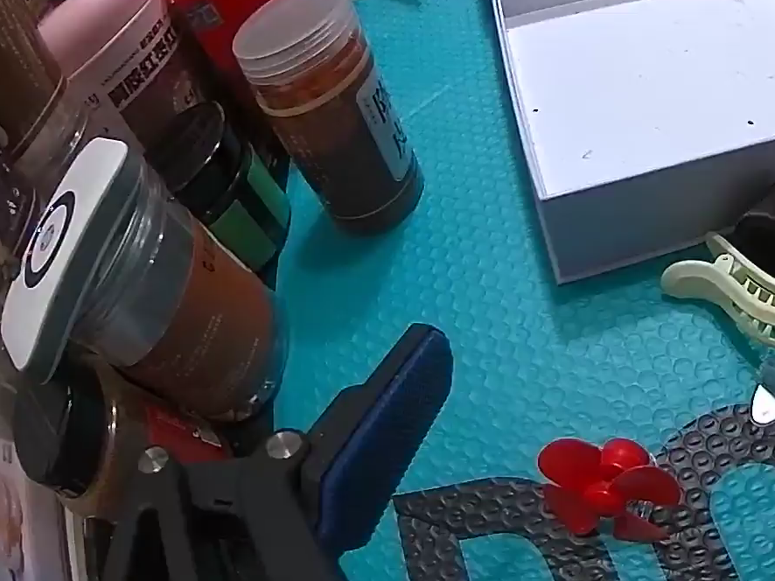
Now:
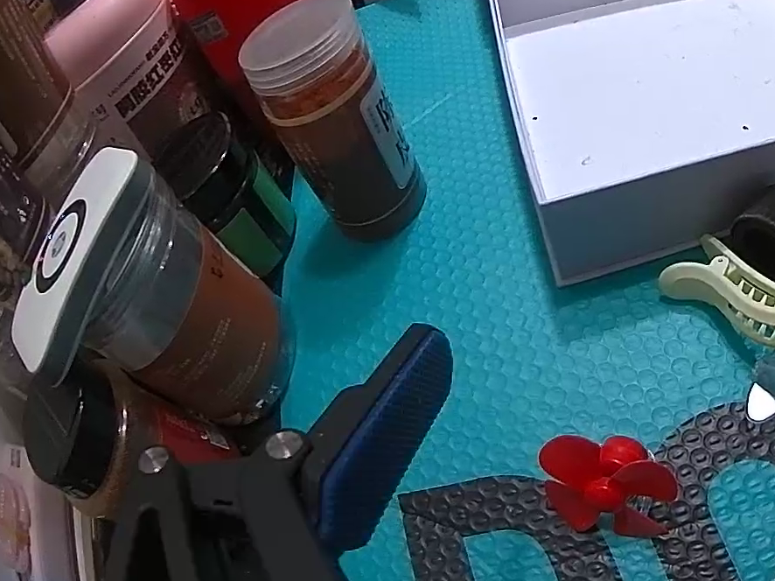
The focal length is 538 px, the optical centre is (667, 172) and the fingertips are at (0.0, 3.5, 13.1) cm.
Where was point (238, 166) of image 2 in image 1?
[232, 157]
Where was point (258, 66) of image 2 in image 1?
[252, 54]
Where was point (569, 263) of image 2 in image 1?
[569, 260]
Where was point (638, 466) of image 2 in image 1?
[639, 471]
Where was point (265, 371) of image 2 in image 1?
[258, 367]
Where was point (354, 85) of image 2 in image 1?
[351, 75]
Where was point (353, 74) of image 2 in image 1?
[350, 64]
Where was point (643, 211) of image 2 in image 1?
[646, 207]
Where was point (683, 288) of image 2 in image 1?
[686, 286]
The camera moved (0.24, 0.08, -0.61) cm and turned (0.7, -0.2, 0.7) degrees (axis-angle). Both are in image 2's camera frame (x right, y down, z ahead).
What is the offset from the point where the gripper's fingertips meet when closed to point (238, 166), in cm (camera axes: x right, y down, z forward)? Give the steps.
Match in image 1: (232, 157)
Lens distortion: too large to triangulate
Depth ≈ 20.8 cm
Right of the camera ≈ -21.7 cm
Down from the camera ≈ -0.3 cm
Offset = (right, down, depth) − fingertips = (-21.7, -0.3, 20.8) − (0.0, 3.5, 13.1) = (-21.7, -3.8, 7.7) cm
Between the fingers? no
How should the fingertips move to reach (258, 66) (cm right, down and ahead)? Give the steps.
Match in image 1: (252, 54)
Lens distortion: too large to triangulate
Depth ≈ 16.9 cm
Right of the camera ≈ -16.7 cm
Down from the camera ≈ -4.4 cm
Offset = (right, down, depth) − fingertips = (-16.7, -4.4, 16.9) − (0.0, 3.5, 13.1) = (-16.7, -7.9, 3.8) cm
Between the fingers? no
